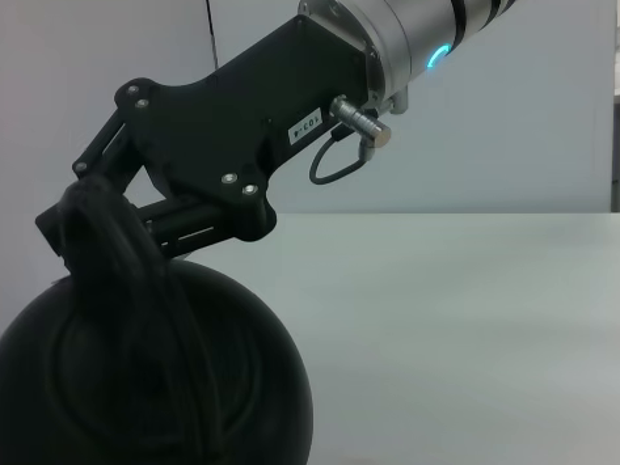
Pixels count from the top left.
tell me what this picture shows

a black robot gripper on a silver arm reaches toward a rounded black object with a handle, with a plain white surface behind it.

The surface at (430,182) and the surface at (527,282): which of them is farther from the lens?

surface at (430,182)

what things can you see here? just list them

robot gripper, silver arm, short cable, rounded black object with a handle, white surface, pale backdrop

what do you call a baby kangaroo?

a baby kangaroo is called a joey.

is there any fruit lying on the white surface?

no, there isn't

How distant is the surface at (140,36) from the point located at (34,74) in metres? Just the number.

0.159

